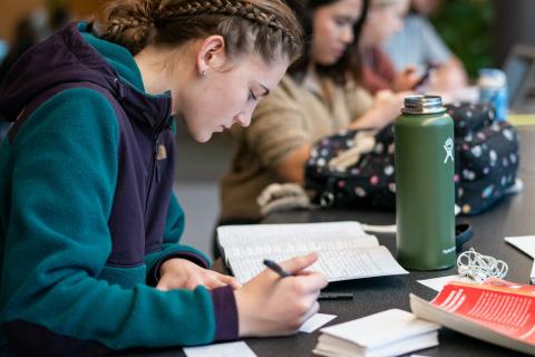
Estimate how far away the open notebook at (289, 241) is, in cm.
255.6
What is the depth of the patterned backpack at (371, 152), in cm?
290.5
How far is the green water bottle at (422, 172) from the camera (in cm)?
242.1
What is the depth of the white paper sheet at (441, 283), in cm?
237.6
